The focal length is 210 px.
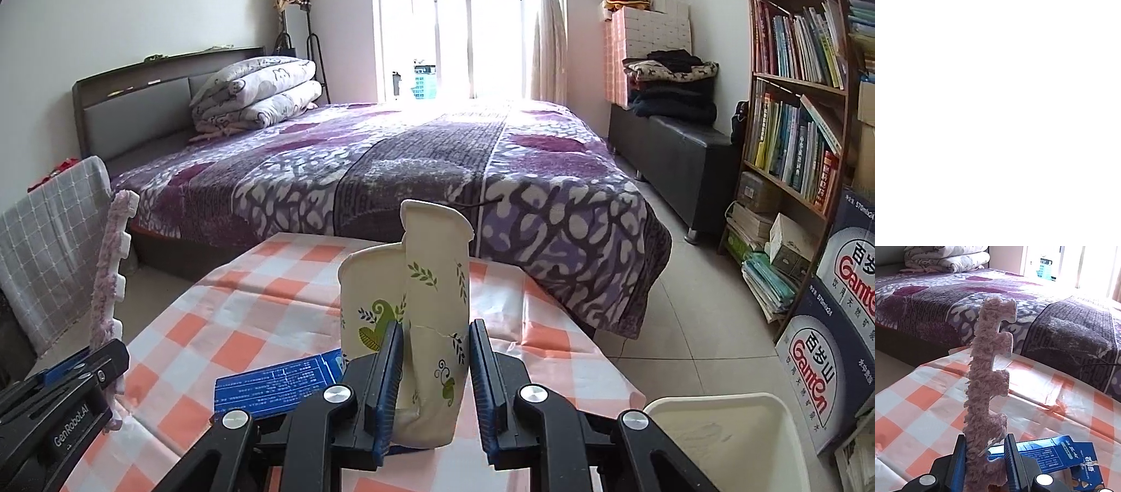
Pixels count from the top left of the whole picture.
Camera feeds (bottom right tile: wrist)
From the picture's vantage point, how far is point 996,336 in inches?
5.36

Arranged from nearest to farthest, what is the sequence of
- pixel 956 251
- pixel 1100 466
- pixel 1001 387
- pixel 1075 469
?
pixel 1001 387 → pixel 1075 469 → pixel 1100 466 → pixel 956 251

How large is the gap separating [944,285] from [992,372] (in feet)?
3.144

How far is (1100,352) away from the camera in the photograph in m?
0.508

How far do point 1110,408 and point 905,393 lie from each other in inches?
17.95

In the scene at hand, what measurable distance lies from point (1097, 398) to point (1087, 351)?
0.443 feet

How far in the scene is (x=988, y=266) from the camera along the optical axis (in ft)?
8.491

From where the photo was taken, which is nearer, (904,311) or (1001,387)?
(1001,387)

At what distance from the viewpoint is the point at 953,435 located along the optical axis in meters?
0.311

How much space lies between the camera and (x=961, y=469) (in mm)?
89

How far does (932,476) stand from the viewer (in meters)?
0.073

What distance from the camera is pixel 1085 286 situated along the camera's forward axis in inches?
89.33

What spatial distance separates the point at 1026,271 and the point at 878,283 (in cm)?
199.4

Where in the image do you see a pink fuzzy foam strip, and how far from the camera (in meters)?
(988,384), 0.126 meters

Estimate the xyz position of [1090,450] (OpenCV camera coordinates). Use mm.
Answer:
(154, 129, 294)

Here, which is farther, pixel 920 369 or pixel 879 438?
pixel 920 369

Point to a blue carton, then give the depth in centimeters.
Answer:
(1057,457), 25.1 centimeters

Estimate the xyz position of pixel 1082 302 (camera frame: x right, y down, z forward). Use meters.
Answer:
(0.456, -0.368, 1.011)

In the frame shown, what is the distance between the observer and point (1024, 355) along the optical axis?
58.9 centimetres
